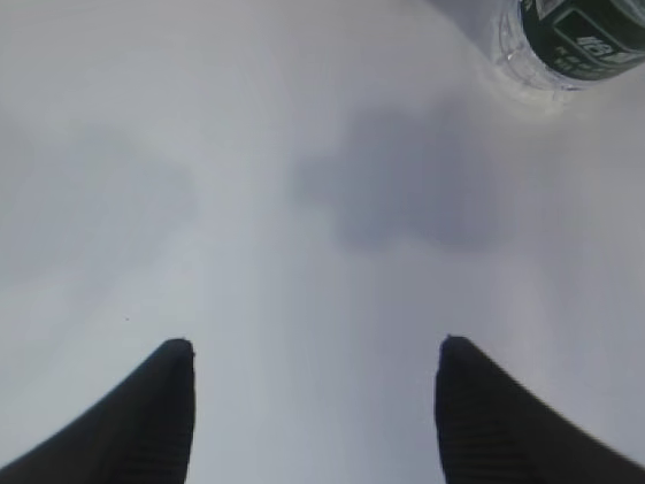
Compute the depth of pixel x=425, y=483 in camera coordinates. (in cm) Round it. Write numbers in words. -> twenty-seven centimetres
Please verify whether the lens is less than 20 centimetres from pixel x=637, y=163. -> no
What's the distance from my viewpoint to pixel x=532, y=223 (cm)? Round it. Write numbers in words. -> twenty-seven centimetres
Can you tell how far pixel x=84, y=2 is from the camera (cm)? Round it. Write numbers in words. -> twenty-five centimetres
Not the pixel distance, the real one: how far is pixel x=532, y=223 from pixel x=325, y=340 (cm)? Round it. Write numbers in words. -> eleven centimetres
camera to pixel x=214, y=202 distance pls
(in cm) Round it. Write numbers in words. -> twenty-six centimetres
